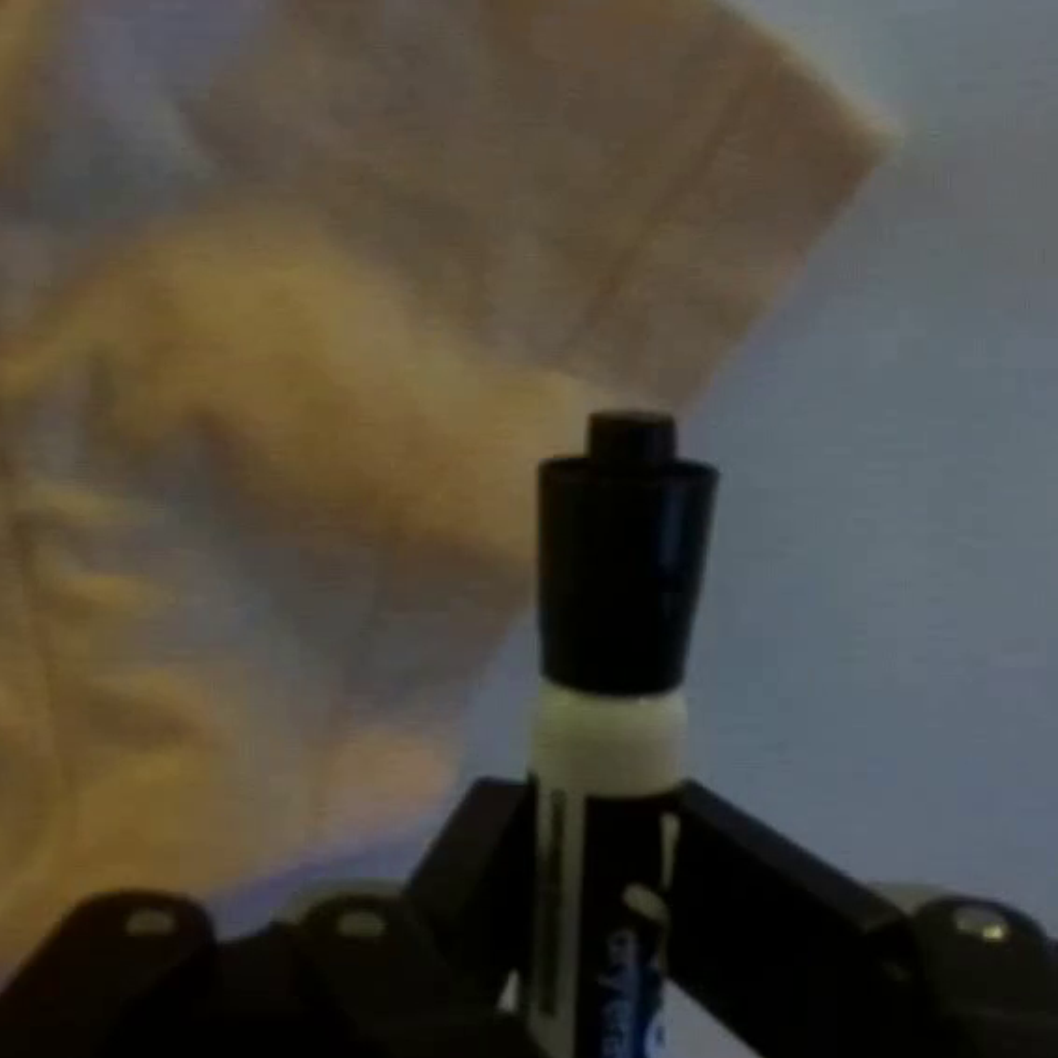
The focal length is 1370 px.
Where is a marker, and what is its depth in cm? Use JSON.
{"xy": [623, 496], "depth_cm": 13.8}
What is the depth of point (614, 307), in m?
0.208
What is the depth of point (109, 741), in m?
0.233
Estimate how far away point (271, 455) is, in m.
0.217
